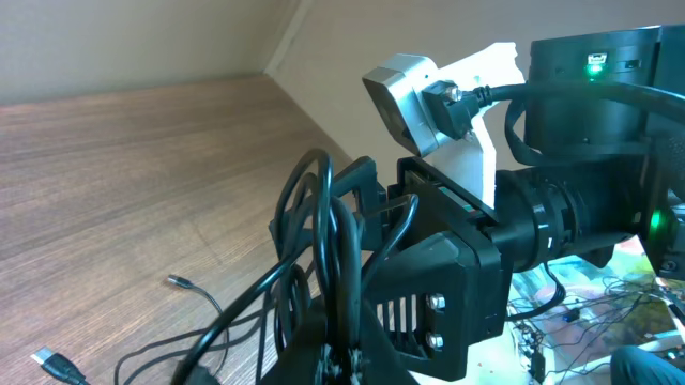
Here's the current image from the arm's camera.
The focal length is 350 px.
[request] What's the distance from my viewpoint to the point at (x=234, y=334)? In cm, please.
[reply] About 48.0 centimeters.
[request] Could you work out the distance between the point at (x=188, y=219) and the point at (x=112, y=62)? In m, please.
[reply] About 0.310 meters.
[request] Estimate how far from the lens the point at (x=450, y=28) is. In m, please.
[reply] About 0.698 meters.
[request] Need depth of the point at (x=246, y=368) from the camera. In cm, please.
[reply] About 46.1 centimeters.
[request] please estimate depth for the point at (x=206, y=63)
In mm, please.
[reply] About 760 millimeters.
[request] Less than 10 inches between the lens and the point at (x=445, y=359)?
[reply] Yes.
